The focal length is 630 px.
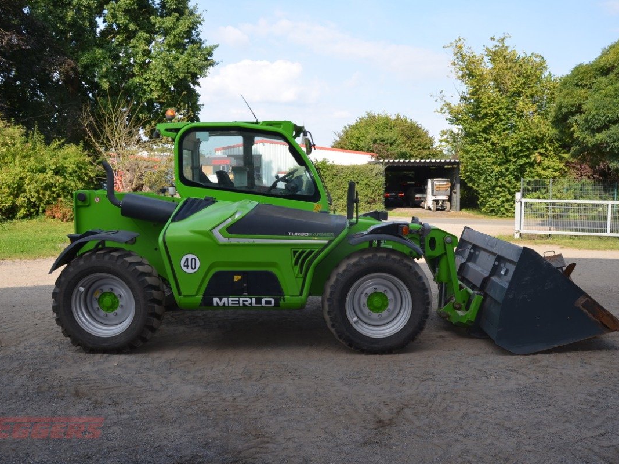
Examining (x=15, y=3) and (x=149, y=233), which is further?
(x=15, y=3)

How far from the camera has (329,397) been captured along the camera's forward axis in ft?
15.4

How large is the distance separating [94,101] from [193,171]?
86.4 feet

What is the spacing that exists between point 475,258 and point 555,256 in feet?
2.80

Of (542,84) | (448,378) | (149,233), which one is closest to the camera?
(448,378)

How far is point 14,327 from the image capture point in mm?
7018

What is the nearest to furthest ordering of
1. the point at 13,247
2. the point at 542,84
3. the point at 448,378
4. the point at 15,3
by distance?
the point at 448,378 → the point at 13,247 → the point at 15,3 → the point at 542,84

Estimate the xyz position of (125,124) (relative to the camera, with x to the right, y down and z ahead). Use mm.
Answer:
(-7979, -4671, 27309)

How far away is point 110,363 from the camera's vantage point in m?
5.55

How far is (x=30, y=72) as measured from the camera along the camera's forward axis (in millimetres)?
27308

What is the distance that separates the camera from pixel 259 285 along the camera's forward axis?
5711 millimetres

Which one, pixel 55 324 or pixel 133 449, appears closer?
pixel 133 449

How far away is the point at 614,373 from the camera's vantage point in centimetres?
522

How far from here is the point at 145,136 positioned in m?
26.6

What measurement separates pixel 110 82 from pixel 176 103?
316 cm

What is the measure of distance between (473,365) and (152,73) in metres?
26.7

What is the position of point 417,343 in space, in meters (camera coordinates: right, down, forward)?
(1.08, 1.11, 6.23)

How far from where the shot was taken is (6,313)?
785 cm

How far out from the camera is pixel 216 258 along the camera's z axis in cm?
564

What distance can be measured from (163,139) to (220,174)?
17.6 meters

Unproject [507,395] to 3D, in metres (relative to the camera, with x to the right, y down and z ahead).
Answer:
(1.49, 1.23, 4.69)

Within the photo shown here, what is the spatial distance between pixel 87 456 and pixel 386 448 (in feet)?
5.79

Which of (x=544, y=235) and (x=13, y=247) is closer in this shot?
(x=13, y=247)
